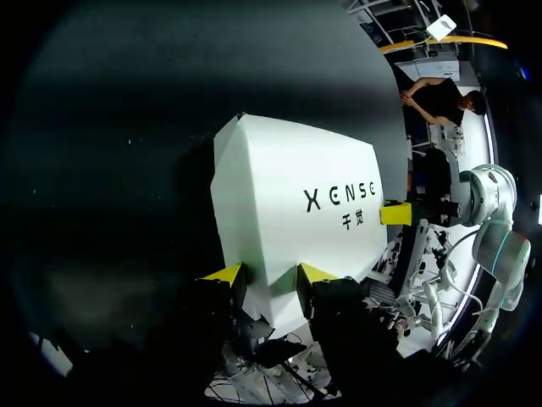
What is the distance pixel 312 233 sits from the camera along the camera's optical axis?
4.79 inches

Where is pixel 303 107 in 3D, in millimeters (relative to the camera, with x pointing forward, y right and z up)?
(178, 34, 102)

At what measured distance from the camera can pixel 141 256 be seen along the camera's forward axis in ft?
0.324

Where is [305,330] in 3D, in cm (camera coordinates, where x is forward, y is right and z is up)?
(155.8, 36.0, -143.7)

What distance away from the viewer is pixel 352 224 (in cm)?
15.6

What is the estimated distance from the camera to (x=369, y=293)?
1.522m

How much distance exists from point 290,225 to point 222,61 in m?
0.149

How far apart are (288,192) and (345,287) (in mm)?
64

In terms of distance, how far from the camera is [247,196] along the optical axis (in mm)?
100

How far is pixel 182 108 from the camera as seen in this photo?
0.108 m

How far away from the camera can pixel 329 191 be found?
0.134 meters

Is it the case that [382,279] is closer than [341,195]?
No

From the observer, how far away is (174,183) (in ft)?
0.367

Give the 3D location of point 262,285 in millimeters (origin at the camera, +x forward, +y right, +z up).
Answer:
(102, -6, -53)

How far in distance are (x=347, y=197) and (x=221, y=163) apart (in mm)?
110

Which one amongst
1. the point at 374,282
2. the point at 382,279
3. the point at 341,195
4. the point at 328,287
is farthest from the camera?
the point at 374,282

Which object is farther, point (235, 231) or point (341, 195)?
point (341, 195)

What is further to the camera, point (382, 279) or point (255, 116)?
point (382, 279)

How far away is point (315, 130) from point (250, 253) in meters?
0.104

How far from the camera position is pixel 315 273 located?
0.092 m

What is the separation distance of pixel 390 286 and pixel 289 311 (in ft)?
4.652

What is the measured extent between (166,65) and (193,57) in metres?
0.025

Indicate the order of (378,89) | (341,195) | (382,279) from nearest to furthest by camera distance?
1. (341,195)
2. (378,89)
3. (382,279)
